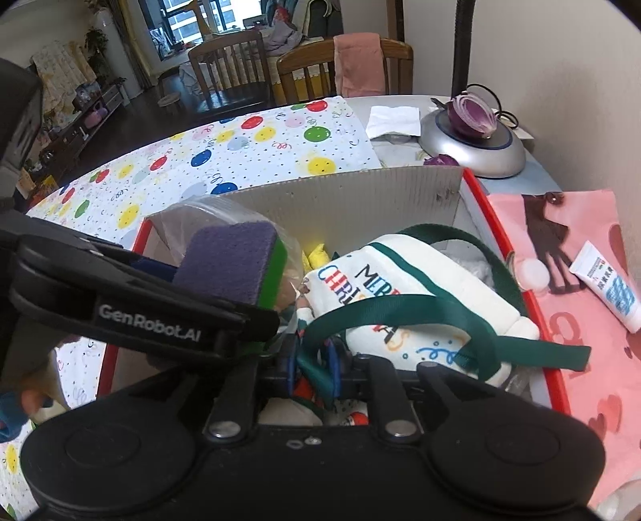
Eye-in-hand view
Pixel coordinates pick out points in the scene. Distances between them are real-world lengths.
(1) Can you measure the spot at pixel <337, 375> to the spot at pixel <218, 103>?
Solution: around 68.4 inches
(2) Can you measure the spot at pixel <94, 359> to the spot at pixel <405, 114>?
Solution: around 23.8 inches
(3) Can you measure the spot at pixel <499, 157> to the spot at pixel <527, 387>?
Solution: around 13.2 inches
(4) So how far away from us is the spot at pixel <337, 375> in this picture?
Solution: around 3.7 inches
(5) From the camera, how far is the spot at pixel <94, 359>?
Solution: around 11.1 inches
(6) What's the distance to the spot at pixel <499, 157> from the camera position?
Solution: around 13.3 inches
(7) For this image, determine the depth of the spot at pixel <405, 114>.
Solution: around 17.9 inches
